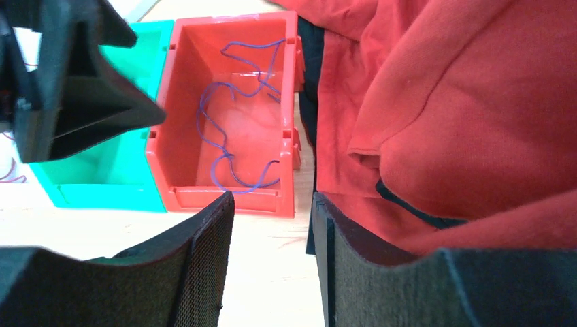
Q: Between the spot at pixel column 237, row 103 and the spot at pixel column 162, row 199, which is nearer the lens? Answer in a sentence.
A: The spot at pixel column 162, row 199 and the spot at pixel column 237, row 103 differ in depth, and the closer of them is the spot at pixel column 162, row 199.
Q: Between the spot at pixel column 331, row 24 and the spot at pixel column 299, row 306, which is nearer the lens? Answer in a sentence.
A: The spot at pixel column 299, row 306 and the spot at pixel column 331, row 24 differ in depth, and the closer of them is the spot at pixel column 299, row 306.
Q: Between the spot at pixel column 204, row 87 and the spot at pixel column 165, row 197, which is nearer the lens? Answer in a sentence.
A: The spot at pixel column 165, row 197 and the spot at pixel column 204, row 87 differ in depth, and the closer of them is the spot at pixel column 165, row 197.
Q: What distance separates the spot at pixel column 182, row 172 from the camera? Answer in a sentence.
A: In this image, the depth of the spot at pixel column 182, row 172 is roughly 276 millimetres.
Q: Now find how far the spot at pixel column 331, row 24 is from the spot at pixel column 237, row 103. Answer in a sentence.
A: Between the spot at pixel column 237, row 103 and the spot at pixel column 331, row 24, the distance is 134 millimetres.
